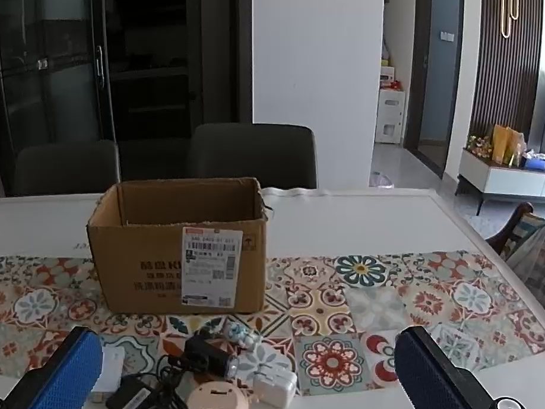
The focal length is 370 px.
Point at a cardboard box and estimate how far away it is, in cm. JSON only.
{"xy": [182, 247], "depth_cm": 46.1}
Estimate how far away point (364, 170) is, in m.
1.794
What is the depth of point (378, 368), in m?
0.429
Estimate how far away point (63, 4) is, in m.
1.432
